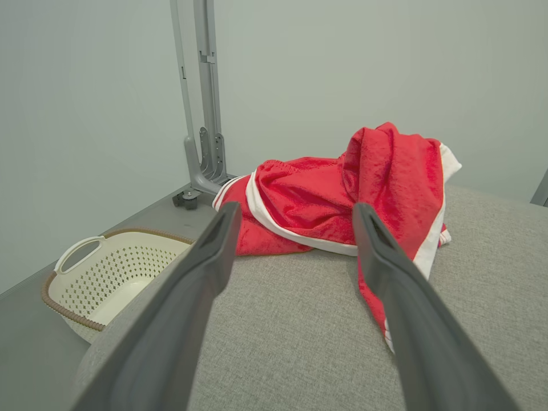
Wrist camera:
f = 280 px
estimated depth of the spot at [230, 173]: 42.0 inches
lens-to-spot at [27, 85] distance: 20.4 inches
the spot at [321, 125]/the spot at [244, 121] closer to camera: the spot at [321, 125]
the spot at [181, 323] depth value: 2.6 inches
